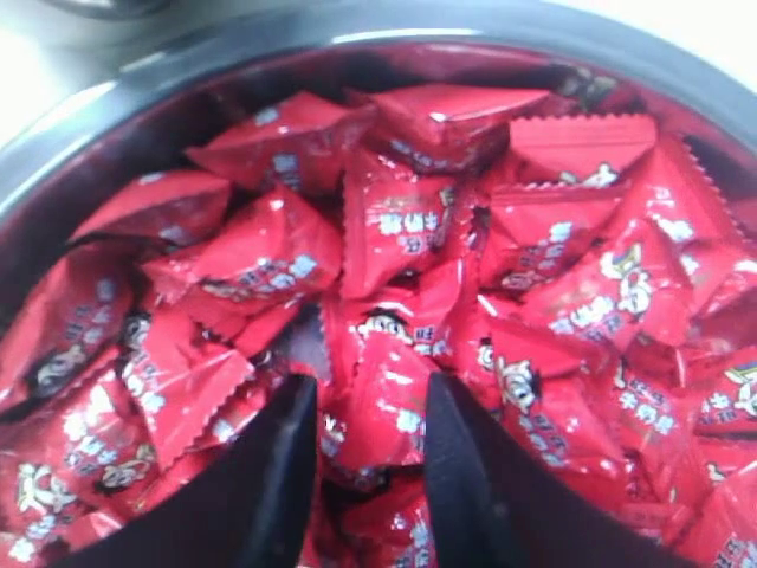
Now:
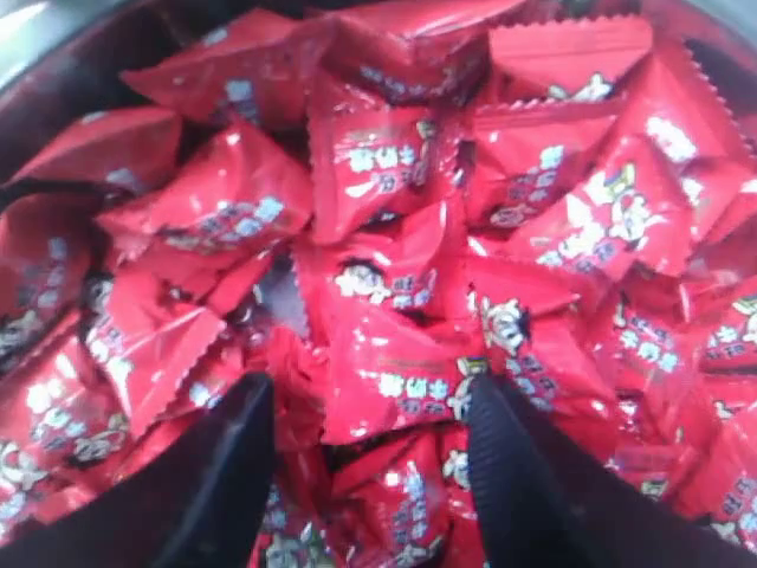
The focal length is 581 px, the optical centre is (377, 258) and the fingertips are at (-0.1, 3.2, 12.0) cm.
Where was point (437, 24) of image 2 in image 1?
[464, 110]
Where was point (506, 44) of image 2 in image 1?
[525, 135]
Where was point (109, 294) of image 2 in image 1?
[145, 332]
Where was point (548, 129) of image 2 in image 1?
[558, 207]
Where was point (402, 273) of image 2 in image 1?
[423, 324]
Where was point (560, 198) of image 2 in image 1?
[568, 269]
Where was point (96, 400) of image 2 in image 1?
[128, 430]
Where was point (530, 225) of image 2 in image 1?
[541, 292]
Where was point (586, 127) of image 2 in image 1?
[593, 207]
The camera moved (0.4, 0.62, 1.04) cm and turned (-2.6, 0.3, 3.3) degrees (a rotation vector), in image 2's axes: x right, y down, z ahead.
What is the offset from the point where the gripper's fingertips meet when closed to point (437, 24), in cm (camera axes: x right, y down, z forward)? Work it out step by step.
Same point in image 1: (464, 110)
Lens distortion: small
With the camera's turn undone = (464, 110) rotated by (2.6, -0.3, -3.3) degrees = (452, 77)
Shift in y = 77 - 24 = 53 px
Pixels from centre = 77 - 258 = -181 px
Depth = (focal length · move down - pixels from centre · move ahead) / shift = (581 · 0.62 - (-181) · 1.04) / 53 = (360.22 - (-188.24)) / 53 = 548.46 / 53 = 10.3 cm
Right of the camera = (x - centre x) · depth / focal length = (437 - 377) · 10.3 / 581 = 1.1 cm
Down from the camera = (y - centre y) · depth / focal length = (24 - 258) · 10.3 / 581 = -4.1 cm
Offset = (right, down, depth) - fingertips = (1.1, -4.1, 10.3) - (-0.1, 3.2, 12.0) = (1.2, -7.3, -1.7) cm
If I closed now, would that point be between the fingertips? no
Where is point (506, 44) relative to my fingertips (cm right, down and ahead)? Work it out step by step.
Same point in image 1: (525, 135)
Lens distortion: small
With the camera's turn undone = (525, 135) rotated by (2.6, -0.3, -3.3) degrees = (515, 99)
Shift in y = 99 - 44 = 55 px
Pixels from centre = 99 - 258 = -159 px
Depth = (focal length · move down - pixels from centre · move ahead) / shift = (581 · 0.62 - (-159) · 1.04) / 55 = (360.22 - (-165.36)) / 55 = 525.58 / 55 = 9.6 cm
Right of the camera = (x - centre x) · depth / focal length = (506 - 377) · 9.6 / 581 = 2.1 cm
Down from the camera = (y - centre y) · depth / focal length = (44 - 258) · 9.6 / 581 = -3.5 cm
Offset = (right, down, depth) - fingertips = (2.1, -3.5, 9.6) - (-0.1, 3.2, 12.0) = (2.2, -6.7, -2.4) cm
If I closed now, would that point be between the fingertips? no
